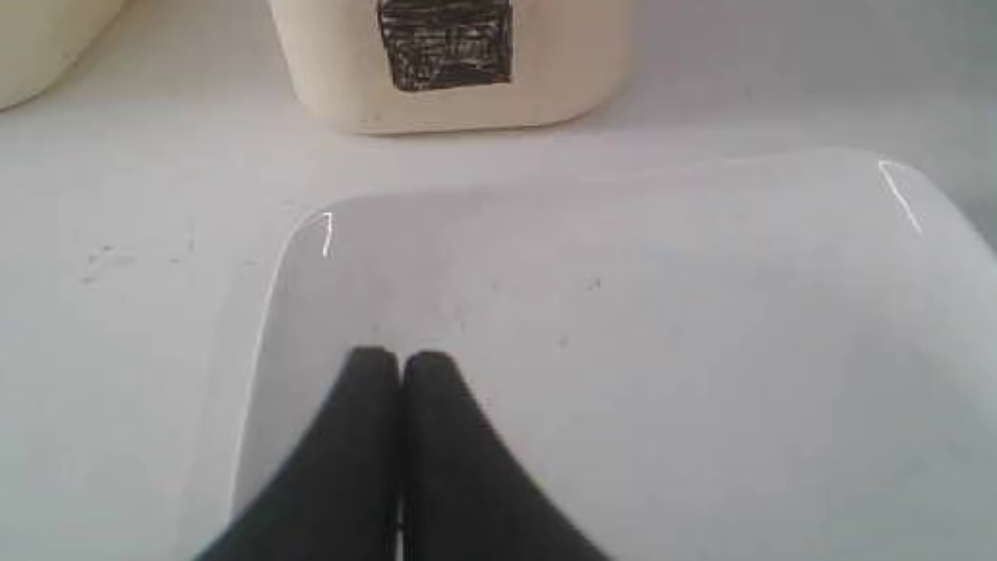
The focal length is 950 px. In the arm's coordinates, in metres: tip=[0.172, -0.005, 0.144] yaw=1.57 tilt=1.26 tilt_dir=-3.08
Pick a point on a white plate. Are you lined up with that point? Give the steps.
White plate: at (750, 362)
Spot straight below the gripper: below the image
Offset right in the image: about 0.094 m
Offset up in the image: about 0.131 m
Image right, in the arm's axes = (cos(yaw), sin(yaw)) = (cos(1.57), sin(1.57)) = (0.001, 1.000)
Image up, in the arm's axes = (-sin(yaw), cos(yaw)) = (-1.000, 0.001)
Move = offset right * image right + offset up * image up = 0.094 * (0.001, 1.000) + 0.131 * (-1.000, 0.001) = (-0.131, 0.094) m
New position = tip + move = (0.172, -0.005) + (-0.131, 0.094) = (0.041, 0.089) m
Length of the move = sqrt((-0.131)^2 + 0.094^2) = 0.161 m
Lined up (within 0.02 m)? 0.161 >= 0.02, so no
